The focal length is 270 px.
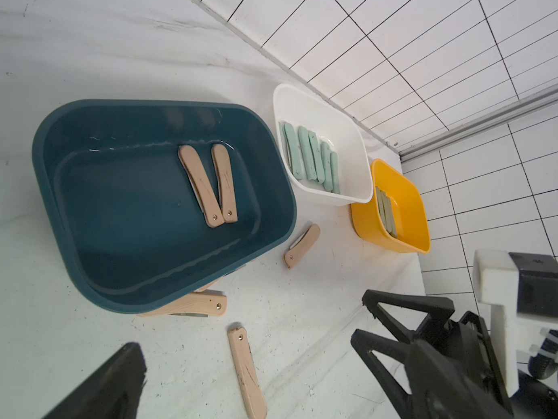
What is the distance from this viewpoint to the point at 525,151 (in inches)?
27.94

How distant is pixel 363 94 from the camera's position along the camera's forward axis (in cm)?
66.3

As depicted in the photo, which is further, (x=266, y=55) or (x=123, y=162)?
(x=266, y=55)

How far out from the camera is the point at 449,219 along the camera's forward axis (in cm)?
80.7

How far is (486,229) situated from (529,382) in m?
0.627

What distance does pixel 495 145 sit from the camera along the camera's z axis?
758 mm

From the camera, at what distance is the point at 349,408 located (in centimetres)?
43.0

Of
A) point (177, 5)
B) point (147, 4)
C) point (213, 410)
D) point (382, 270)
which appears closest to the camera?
point (213, 410)

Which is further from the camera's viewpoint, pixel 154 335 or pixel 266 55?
pixel 266 55

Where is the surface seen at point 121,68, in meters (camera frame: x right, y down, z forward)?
(-0.179, -0.150, 0.298)

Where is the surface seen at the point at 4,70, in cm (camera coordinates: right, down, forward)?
(-23.9, -11.3, 22.4)

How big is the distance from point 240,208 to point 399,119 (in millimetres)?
595

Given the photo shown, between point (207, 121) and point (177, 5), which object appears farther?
point (177, 5)

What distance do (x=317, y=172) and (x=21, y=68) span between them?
0.410 metres

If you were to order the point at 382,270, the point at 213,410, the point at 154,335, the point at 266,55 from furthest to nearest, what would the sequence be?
the point at 382,270 → the point at 266,55 → the point at 213,410 → the point at 154,335

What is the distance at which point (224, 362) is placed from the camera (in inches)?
12.05

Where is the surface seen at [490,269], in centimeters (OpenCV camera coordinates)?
(14.6, 3.8, 19.6)

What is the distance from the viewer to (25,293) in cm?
20.5

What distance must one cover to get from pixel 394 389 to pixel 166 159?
0.301m

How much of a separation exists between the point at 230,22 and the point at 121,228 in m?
0.401

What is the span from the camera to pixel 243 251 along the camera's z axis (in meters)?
0.308

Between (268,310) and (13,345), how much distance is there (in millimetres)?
249

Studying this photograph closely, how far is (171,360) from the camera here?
0.878ft
